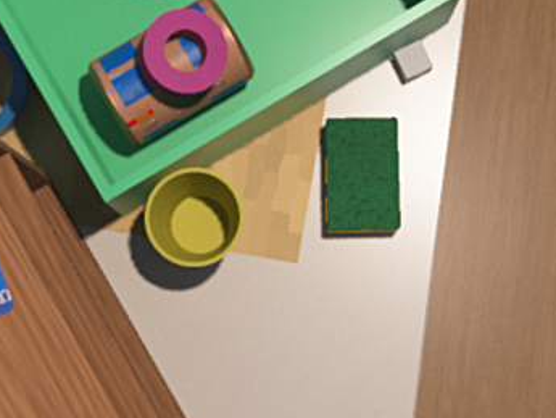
depth at pixel x=419, y=28: 4 ft
lens-to-sponge at x=363, y=175 distance: 4 ft
the block at x=413, y=62 camera range: 4 ft
pixel x=358, y=191 depth estimate: 4 ft
pixel x=400, y=197 observed depth: 4 ft
distance camera to pixel x=62, y=234: 4 ft
